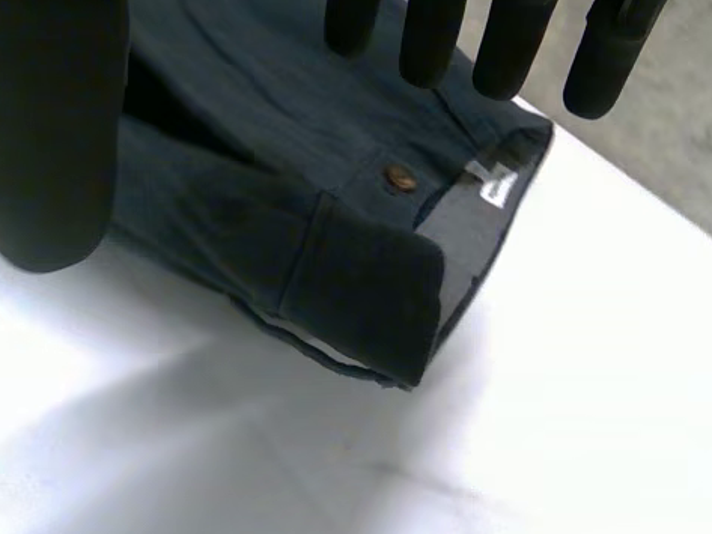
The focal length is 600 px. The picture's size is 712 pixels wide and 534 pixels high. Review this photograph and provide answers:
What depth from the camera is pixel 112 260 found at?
211mm

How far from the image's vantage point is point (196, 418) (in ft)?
0.611

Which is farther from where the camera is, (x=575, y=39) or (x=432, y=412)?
(x=575, y=39)

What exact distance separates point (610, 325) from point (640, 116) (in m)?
0.356

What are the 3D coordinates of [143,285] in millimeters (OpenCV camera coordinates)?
(-75, 6, 210)

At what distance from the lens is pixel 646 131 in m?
0.585

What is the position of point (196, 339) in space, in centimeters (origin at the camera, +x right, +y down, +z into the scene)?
(-5.5, 2.4, 20.4)

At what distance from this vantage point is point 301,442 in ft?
0.641

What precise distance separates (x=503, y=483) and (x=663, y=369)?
140mm

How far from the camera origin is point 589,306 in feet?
1.057

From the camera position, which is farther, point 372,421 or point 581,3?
point 581,3

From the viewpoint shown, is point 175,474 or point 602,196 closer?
point 175,474

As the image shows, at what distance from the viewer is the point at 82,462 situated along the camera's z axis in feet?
0.545

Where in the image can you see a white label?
[497, 184]

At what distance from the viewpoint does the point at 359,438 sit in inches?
8.05

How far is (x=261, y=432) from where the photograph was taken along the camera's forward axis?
19.2cm

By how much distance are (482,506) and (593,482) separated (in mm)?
56

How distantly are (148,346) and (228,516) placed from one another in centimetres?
6.0

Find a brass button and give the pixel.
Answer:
[398,178]
